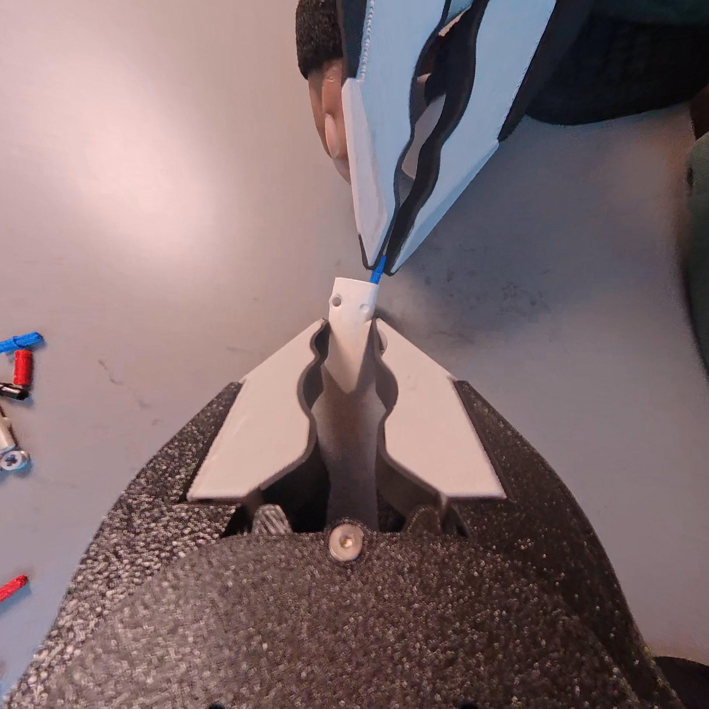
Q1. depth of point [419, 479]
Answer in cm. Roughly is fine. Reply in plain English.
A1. Roughly 7 cm from the viewpoint.

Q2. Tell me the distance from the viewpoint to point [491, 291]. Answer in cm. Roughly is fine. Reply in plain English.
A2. It's about 17 cm away.

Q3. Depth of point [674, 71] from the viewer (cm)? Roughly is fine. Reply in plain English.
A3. Roughly 21 cm.

